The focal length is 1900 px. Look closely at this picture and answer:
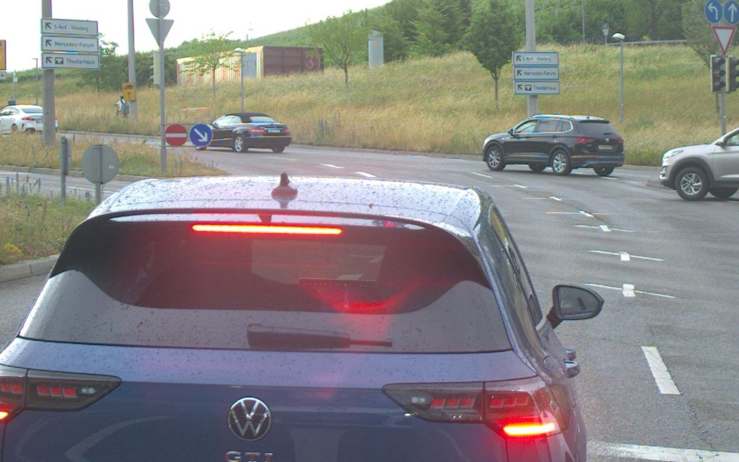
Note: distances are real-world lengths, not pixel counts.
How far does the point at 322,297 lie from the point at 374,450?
0.43 meters

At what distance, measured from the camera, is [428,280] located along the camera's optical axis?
4945mm

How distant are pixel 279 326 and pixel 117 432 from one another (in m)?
0.50

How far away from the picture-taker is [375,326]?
5115 millimetres

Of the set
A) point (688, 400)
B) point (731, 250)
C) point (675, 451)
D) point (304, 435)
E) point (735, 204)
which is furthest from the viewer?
point (735, 204)

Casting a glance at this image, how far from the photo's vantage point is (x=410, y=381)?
4740 millimetres

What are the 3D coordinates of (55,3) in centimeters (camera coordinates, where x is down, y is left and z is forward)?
(-692, 961, 5809)

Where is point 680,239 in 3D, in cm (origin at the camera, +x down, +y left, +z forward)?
(14, -466, 2851)

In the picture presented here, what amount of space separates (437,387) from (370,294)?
327mm

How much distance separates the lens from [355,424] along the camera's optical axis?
468cm

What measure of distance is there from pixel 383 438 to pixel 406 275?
0.49 metres

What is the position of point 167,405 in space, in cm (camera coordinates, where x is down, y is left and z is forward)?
(43, 50, 470)

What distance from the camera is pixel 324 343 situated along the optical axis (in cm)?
485

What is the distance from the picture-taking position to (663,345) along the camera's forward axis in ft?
52.0

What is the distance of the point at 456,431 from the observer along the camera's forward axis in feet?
15.3

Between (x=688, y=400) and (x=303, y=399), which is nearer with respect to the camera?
(x=303, y=399)

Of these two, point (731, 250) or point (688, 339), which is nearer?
point (688, 339)

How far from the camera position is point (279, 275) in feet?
16.0

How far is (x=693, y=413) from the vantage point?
11.8m

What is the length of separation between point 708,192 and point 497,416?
34.9m

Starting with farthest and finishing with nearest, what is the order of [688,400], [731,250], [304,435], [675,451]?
[731,250] → [688,400] → [675,451] → [304,435]

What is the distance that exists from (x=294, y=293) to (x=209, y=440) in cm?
42
